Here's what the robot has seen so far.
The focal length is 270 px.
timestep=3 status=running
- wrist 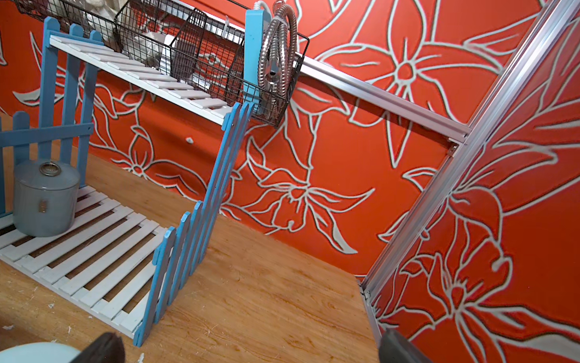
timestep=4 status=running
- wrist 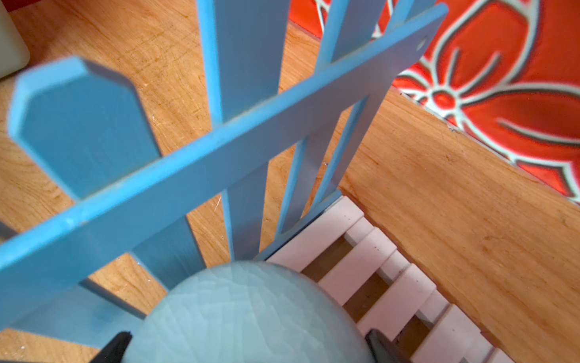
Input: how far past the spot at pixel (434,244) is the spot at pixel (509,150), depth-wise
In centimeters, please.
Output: 8.8
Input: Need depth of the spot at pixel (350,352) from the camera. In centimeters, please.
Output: 7.7
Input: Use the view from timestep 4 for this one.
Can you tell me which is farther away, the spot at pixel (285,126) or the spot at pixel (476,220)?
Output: spot at pixel (476,220)
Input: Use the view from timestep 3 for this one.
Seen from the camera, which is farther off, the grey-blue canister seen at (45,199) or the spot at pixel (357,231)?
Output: spot at pixel (357,231)
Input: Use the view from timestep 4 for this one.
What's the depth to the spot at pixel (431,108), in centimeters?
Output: 34.8
